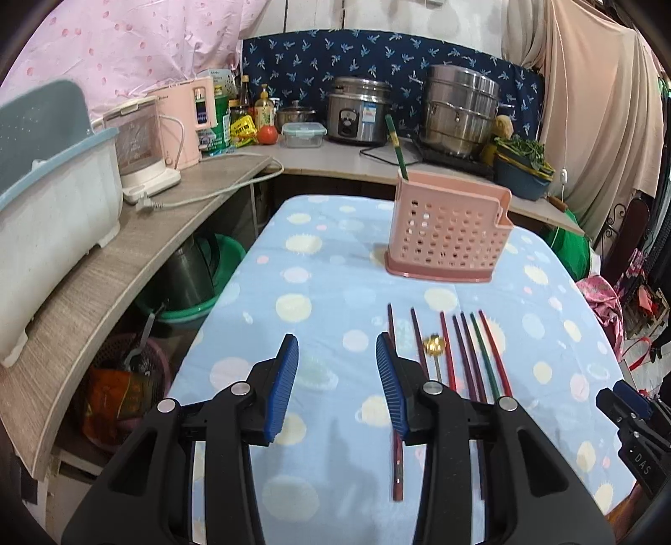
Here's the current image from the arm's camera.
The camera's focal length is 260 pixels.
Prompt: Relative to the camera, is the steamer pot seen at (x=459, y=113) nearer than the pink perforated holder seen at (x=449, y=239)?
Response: no

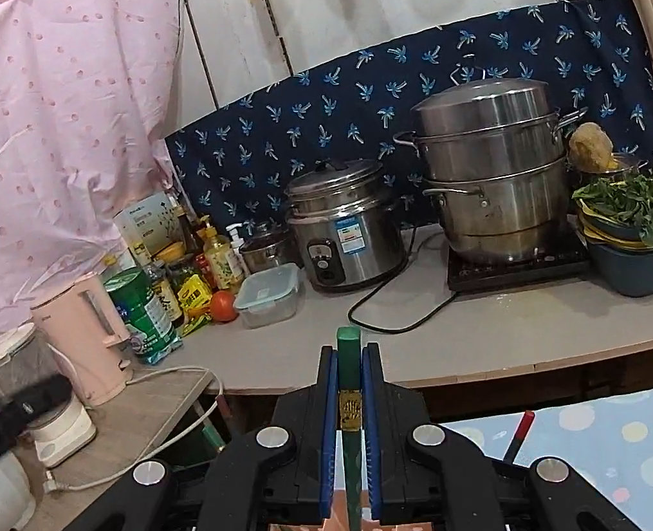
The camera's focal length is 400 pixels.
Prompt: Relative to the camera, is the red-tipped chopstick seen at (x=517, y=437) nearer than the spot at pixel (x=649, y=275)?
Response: yes

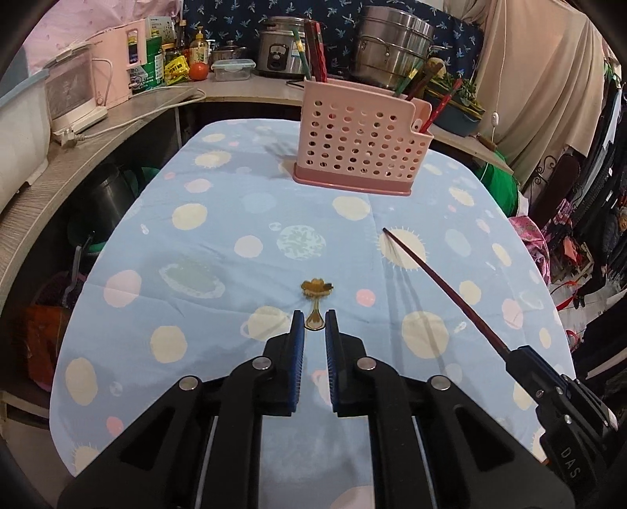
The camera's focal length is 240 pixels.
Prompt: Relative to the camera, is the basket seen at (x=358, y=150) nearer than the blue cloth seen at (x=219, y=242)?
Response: no

